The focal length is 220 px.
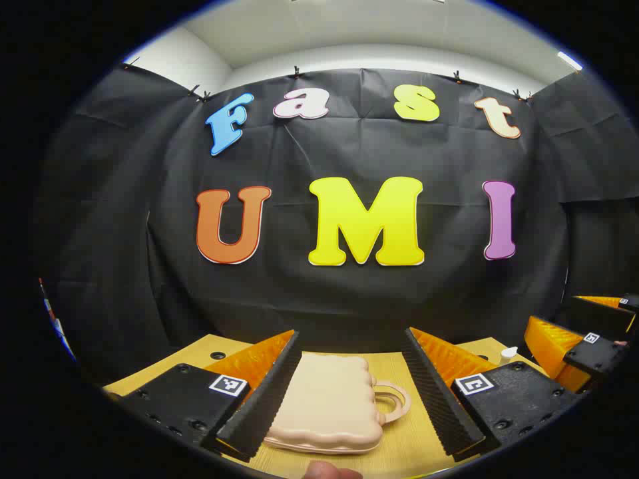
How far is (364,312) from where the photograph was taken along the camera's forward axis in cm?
60.8

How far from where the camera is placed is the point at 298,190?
2.182 ft

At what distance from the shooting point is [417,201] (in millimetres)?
599

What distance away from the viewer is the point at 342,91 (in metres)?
0.675

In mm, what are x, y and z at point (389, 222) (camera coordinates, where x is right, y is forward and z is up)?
(209, 605, 59)

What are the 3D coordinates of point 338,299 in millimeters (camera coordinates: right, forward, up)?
(54, 620, -209)

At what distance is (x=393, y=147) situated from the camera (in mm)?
628

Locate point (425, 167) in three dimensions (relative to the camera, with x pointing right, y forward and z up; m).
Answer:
(0.346, 0.606, 0.281)

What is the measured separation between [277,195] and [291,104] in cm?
45.5

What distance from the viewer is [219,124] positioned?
739mm

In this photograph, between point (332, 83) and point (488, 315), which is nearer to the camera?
point (488, 315)

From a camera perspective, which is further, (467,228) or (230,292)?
(230,292)

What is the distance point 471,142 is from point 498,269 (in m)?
0.556

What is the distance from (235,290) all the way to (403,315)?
0.564 meters

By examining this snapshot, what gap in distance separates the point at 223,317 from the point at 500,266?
1.031 m

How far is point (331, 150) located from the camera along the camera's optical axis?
658 mm

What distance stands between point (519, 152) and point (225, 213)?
3.978 ft

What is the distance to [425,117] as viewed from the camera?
0.618 m

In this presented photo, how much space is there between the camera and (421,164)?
609 mm

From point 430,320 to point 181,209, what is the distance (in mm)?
1038
